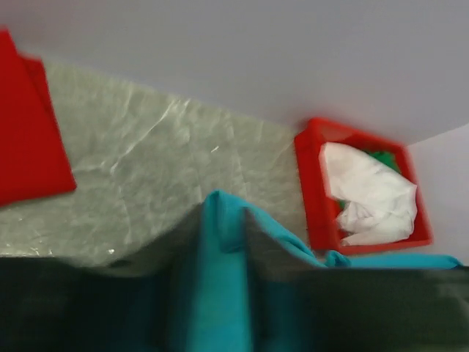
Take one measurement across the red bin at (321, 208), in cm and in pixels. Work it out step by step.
Real span ≈ 29.9 cm
Edges: (353, 128), (372, 251)
Span in pixels = sqrt((372 - 353)^2 + (251 - 128)^2) = 124 px
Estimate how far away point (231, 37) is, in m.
0.409
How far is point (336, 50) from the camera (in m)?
0.451
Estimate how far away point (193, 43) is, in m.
0.414
